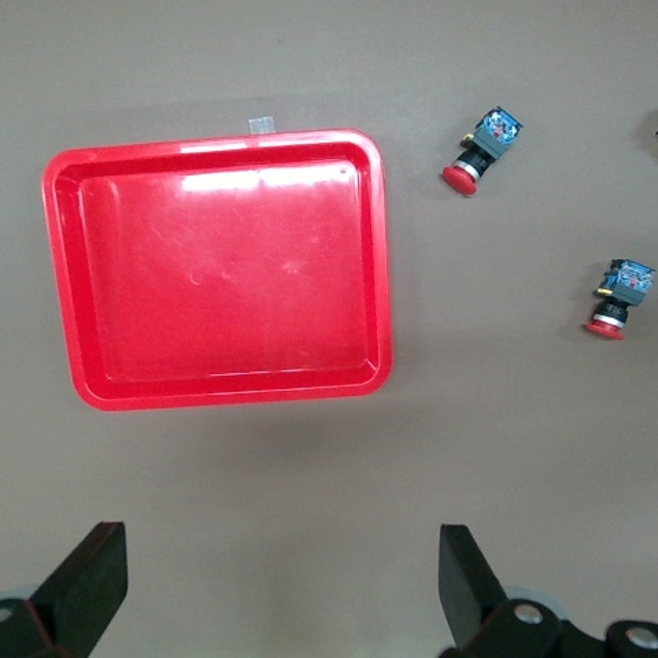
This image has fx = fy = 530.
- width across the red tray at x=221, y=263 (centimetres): 32.7
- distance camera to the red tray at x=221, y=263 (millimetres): 549
